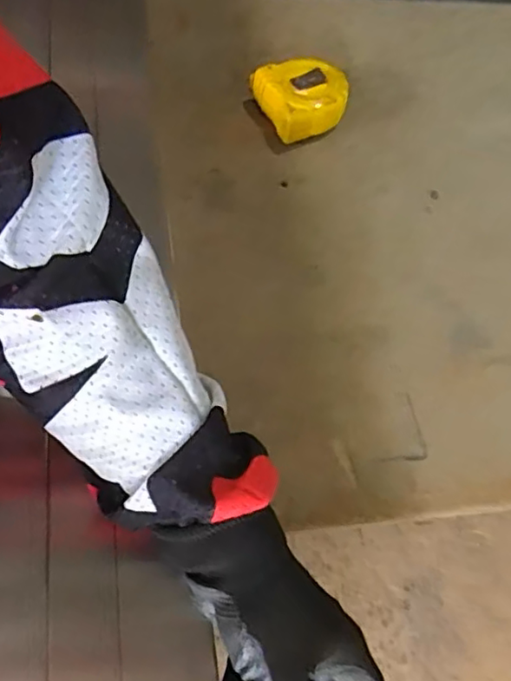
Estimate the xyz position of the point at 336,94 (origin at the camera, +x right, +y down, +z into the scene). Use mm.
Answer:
(71, -231, 604)

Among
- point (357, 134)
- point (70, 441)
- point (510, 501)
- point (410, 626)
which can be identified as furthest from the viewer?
point (410, 626)

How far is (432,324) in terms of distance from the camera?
0.542 meters

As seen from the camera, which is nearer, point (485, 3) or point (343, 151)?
point (343, 151)

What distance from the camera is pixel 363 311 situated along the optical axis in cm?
54.1

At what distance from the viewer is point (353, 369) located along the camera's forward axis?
1.678 feet

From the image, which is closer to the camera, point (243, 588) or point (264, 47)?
point (243, 588)

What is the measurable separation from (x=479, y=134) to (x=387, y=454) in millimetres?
357

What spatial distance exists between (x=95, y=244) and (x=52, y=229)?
2.1 centimetres

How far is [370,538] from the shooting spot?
1.201m

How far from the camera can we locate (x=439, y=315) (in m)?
0.547

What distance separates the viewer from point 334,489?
45.8 centimetres

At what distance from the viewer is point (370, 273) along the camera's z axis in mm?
562

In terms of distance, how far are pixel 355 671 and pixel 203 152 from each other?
47.0 cm

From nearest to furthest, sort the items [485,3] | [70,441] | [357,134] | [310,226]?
1. [70,441]
2. [310,226]
3. [357,134]
4. [485,3]

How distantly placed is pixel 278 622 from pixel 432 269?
0.351m

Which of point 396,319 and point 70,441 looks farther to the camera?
point 396,319

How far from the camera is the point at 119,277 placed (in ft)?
0.983

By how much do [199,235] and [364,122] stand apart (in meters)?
0.215

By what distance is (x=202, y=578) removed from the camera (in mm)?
333

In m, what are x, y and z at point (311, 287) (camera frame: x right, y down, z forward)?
(0.045, -0.044, 0.547)

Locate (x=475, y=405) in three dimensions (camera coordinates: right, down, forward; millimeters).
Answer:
(167, 52, 506)

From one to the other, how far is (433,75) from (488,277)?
9.96 inches
